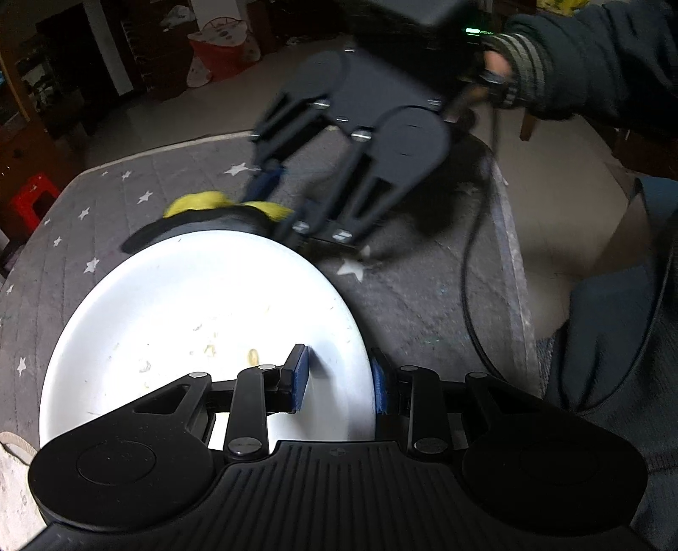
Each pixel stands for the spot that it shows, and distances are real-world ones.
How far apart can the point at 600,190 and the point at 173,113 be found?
3.487m

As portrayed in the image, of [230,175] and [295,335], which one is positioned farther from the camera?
[230,175]

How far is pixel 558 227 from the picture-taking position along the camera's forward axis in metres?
1.140

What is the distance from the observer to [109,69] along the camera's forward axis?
2899 mm

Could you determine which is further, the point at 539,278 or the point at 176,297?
the point at 539,278

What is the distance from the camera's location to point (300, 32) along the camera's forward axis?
3250mm

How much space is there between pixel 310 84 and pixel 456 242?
151mm

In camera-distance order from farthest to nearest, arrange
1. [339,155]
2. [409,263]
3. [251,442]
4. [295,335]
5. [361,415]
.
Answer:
1. [339,155]
2. [409,263]
3. [295,335]
4. [361,415]
5. [251,442]

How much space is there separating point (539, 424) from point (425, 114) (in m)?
0.149

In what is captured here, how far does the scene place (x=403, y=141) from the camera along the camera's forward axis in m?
0.151

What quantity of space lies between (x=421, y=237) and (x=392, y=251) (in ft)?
0.084

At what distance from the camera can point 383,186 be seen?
161mm

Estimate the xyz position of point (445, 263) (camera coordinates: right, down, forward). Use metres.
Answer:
(0.074, -0.010, 0.210)

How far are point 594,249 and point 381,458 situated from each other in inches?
59.44

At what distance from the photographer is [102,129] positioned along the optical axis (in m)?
2.930

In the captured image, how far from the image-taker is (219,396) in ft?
0.291

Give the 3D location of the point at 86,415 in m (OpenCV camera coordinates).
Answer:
(-0.162, 0.088, 0.141)

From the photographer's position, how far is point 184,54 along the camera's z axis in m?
2.577

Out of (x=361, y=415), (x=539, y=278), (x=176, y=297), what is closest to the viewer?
(x=361, y=415)

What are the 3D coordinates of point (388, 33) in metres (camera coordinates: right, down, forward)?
(0.029, -0.137, 0.137)

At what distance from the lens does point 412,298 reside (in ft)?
0.650

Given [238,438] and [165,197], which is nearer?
[238,438]

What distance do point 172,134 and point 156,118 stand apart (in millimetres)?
792
